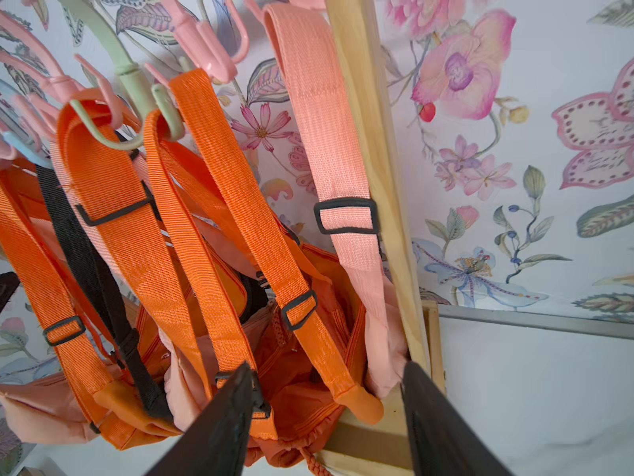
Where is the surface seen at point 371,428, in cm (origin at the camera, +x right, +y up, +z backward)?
(8.2, -26.2, -40.0)

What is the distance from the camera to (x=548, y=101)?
0.848ft

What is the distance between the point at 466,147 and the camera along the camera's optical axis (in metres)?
0.32

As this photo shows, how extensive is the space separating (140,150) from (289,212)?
32.5cm

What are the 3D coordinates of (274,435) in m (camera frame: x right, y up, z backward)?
(-0.047, -0.204, -0.304)

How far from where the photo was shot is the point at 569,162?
0.29 metres

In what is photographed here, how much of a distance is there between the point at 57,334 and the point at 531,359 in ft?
2.02

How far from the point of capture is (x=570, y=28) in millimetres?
219

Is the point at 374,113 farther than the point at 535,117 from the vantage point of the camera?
No

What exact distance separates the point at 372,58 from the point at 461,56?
205 millimetres

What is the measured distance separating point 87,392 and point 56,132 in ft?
0.98

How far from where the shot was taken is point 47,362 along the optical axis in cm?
69.6

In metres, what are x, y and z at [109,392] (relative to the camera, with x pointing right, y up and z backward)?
(-0.245, -0.171, -0.331)

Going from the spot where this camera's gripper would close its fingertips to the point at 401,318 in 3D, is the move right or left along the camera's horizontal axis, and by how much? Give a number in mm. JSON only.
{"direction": "right", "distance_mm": 79}

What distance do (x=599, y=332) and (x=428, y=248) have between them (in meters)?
0.27

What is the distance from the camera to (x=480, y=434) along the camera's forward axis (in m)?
0.36

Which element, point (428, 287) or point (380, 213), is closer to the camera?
point (380, 213)

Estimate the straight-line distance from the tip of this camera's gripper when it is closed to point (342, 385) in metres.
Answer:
0.17

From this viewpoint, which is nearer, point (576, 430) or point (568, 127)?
point (568, 127)

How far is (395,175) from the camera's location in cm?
16.4

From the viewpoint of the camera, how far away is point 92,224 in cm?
19.6

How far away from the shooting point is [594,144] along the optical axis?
267 millimetres

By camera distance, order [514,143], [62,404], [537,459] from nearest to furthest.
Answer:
[514,143], [537,459], [62,404]

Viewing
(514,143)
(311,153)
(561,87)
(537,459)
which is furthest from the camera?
(537,459)

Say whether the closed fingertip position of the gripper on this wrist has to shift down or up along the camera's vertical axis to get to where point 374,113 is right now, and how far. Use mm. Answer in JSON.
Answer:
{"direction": "up", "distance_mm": 110}

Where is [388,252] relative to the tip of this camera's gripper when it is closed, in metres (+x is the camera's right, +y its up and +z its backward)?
(0.051, 0.038, -0.105)

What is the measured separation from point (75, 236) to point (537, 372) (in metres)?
0.60
